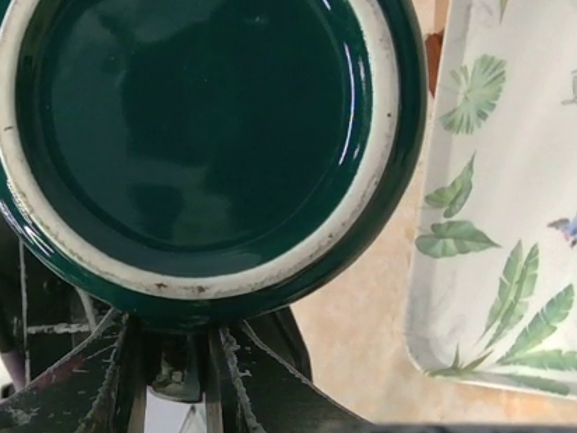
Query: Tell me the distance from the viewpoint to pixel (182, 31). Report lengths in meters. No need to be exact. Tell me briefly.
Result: Pixel (182, 31) has a depth from the camera of 0.10 meters.
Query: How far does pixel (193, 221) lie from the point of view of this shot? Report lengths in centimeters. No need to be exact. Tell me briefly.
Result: Seen from the camera, pixel (193, 221) lies at a depth of 10 centimeters.
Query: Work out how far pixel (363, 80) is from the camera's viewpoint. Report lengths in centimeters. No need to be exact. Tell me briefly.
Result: The z-distance from the camera to pixel (363, 80) is 11 centimeters.
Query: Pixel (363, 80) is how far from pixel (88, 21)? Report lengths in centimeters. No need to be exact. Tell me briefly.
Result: Pixel (88, 21) and pixel (363, 80) sit about 5 centimeters from each other.
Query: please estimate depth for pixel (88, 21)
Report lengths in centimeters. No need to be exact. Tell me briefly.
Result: The camera is separated from pixel (88, 21) by 10 centimeters.
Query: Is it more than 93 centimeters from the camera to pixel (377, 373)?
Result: no
